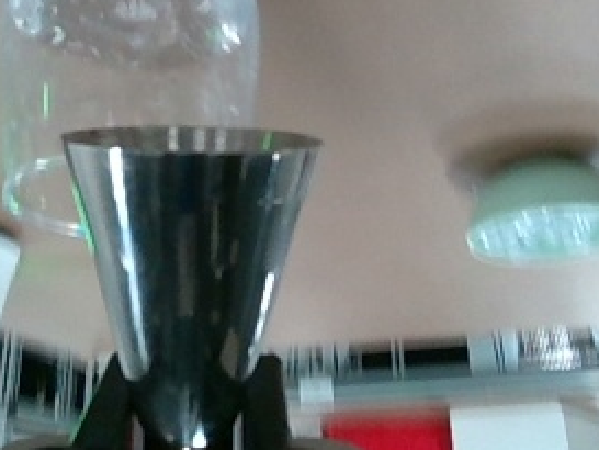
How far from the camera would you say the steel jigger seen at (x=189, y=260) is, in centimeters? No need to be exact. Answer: Approx. 13 centimeters.
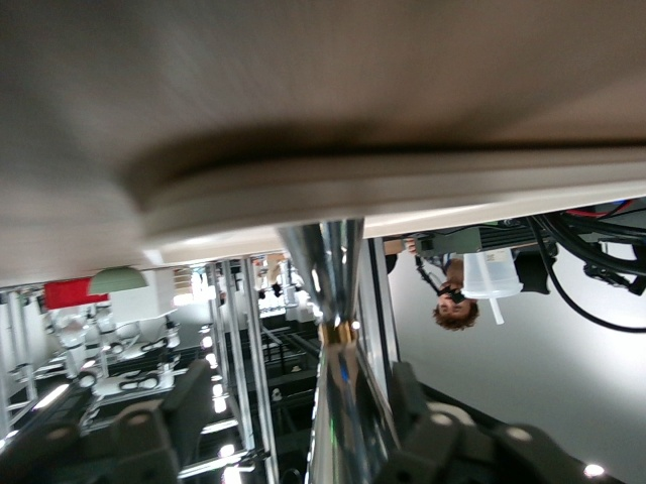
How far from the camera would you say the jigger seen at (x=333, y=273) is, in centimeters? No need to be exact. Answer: Approx. 12 centimeters.
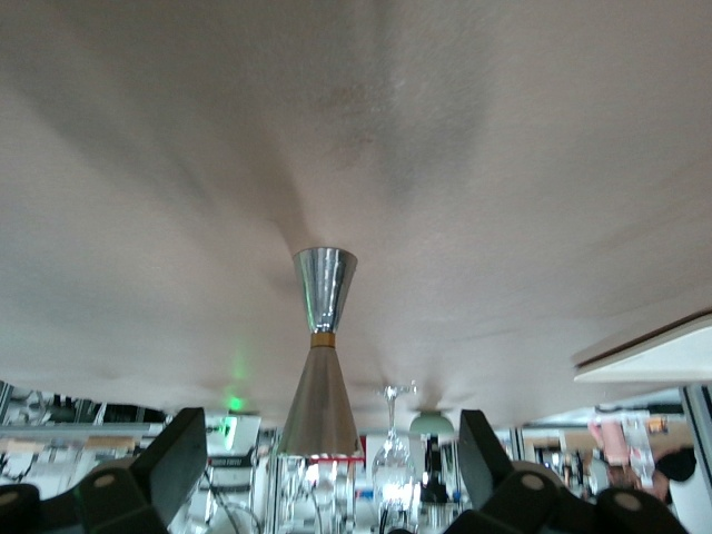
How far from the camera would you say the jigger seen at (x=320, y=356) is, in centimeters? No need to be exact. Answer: Approx. 25 centimeters.
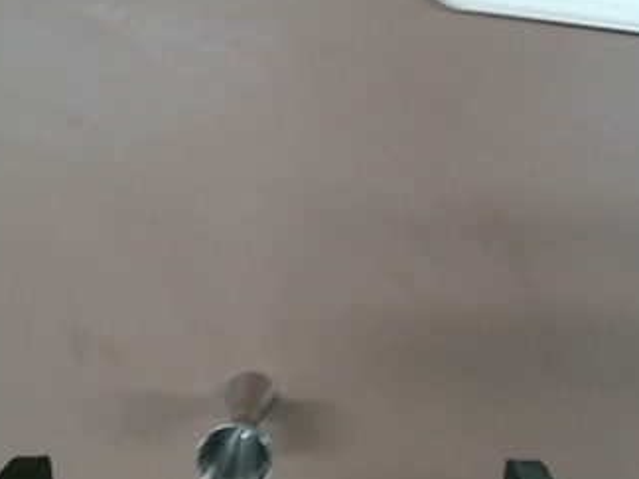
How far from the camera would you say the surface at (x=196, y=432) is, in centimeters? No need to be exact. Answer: Approx. 60 centimeters.
